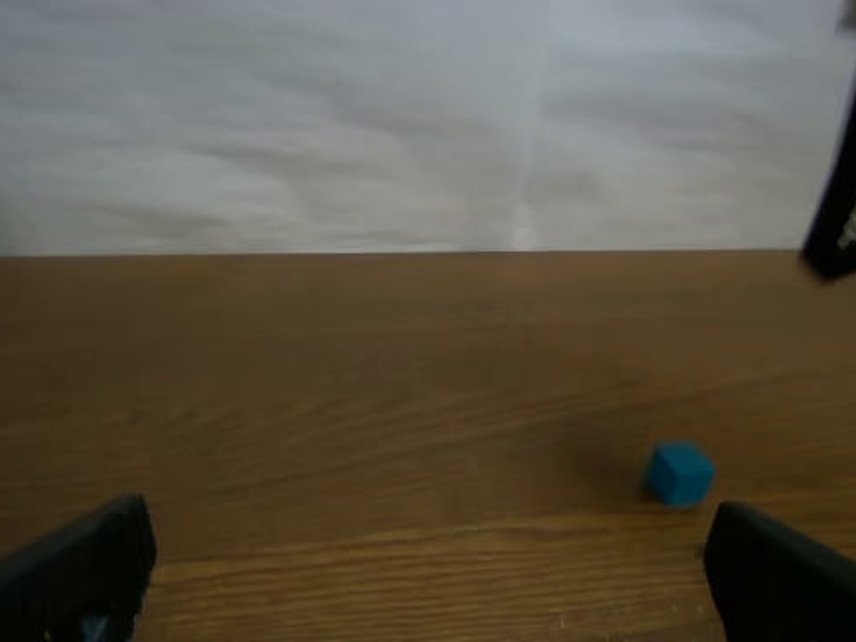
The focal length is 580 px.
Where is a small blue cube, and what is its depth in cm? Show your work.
Position in the image: (678, 478)
Endpoints: (680, 443), (680, 505)
Apparent size = 505 - 443 = 62 px
Real size ≈ 3.7 cm
Depth = focal length * real size / apparent size = 580 * 3.7 / 62 = 34.6 cm
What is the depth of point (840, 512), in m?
0.354
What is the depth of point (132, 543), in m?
0.094
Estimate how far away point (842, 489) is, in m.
0.374
